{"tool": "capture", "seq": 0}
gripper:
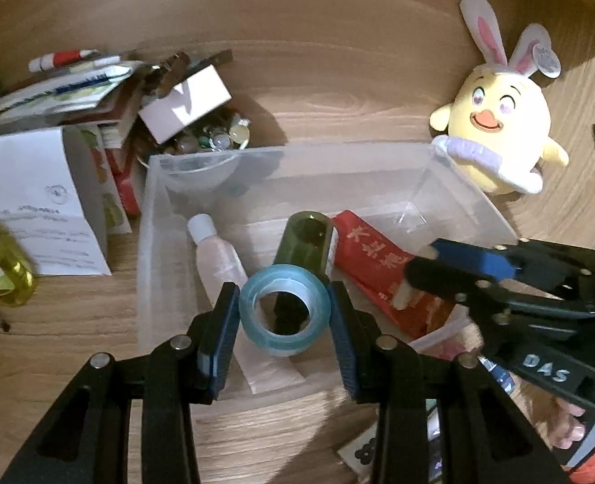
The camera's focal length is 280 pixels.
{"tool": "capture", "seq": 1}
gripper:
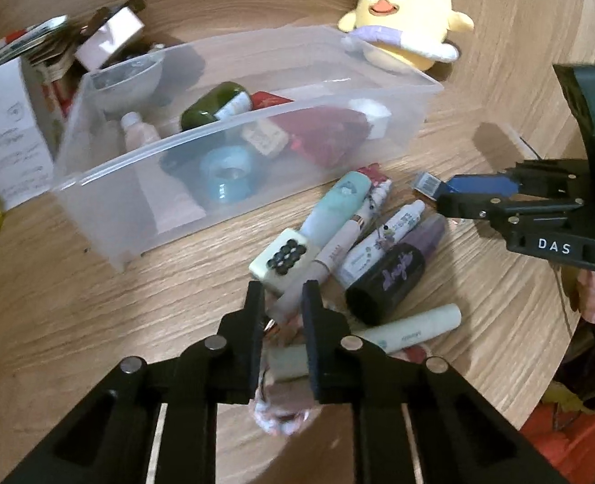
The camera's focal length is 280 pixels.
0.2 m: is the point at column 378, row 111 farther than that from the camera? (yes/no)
no
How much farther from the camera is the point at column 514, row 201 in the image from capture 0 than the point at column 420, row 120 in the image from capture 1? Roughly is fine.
0.14 m
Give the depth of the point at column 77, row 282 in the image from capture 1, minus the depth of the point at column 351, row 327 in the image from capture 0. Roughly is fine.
0.05 m
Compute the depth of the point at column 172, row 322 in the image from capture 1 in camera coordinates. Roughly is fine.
0.14 m
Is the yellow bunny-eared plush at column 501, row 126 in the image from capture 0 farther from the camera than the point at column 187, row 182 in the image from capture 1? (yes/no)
yes
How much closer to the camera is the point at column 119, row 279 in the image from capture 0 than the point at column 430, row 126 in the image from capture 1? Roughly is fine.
0.07 m
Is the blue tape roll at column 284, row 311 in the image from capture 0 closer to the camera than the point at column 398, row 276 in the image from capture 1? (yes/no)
no
